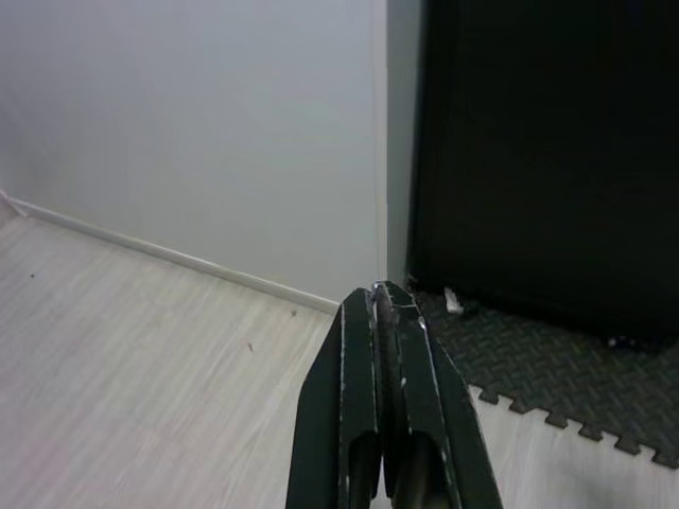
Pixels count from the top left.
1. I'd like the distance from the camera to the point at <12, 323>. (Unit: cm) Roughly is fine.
Its depth is about 99 cm.
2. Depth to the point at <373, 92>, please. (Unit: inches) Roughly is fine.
Maybe 20 in.
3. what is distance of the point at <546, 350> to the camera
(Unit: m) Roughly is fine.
It's roughly 0.82 m from the lens.
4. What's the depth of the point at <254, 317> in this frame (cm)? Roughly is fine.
Roughly 95 cm.
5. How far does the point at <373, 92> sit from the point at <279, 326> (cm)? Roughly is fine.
Best guess: 57 cm.
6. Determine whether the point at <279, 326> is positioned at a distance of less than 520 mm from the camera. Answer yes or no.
no
